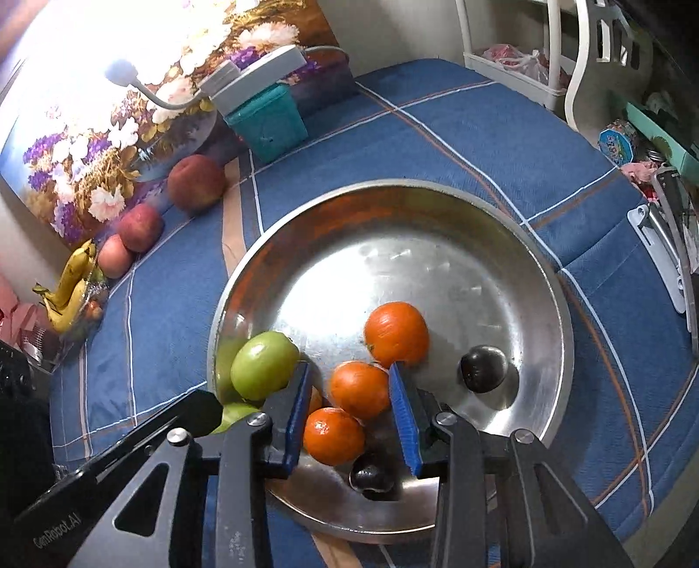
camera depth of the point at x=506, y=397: 13 centimetres
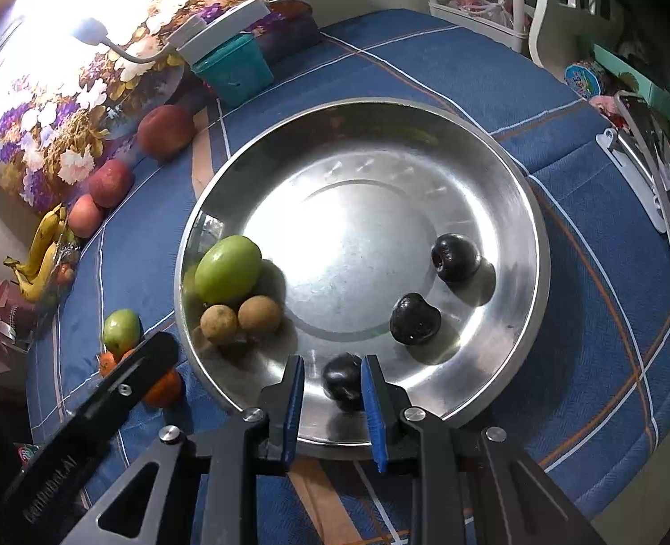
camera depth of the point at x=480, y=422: 12 centimetres
